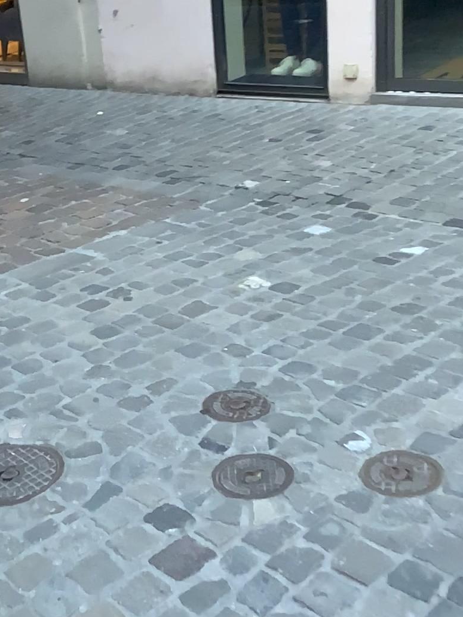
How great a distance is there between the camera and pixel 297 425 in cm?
234

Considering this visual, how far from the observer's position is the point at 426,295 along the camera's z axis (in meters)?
3.04

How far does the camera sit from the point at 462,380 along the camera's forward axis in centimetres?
250

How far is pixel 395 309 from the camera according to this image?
2.95 m

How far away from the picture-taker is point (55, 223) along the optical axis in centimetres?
391

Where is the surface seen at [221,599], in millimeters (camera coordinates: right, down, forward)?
(-21, 533, 1800)

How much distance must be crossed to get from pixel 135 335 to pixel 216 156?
2.17 m

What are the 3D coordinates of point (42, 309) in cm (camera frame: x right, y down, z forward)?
(-62, 0, 309)

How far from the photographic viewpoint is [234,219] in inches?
152

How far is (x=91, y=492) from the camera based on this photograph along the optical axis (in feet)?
7.00

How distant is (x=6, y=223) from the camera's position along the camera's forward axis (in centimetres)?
394

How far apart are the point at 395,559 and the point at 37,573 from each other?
2.27 feet

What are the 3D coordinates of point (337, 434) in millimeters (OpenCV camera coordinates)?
(248, 294, 2293)

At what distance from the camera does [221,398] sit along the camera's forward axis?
248 cm
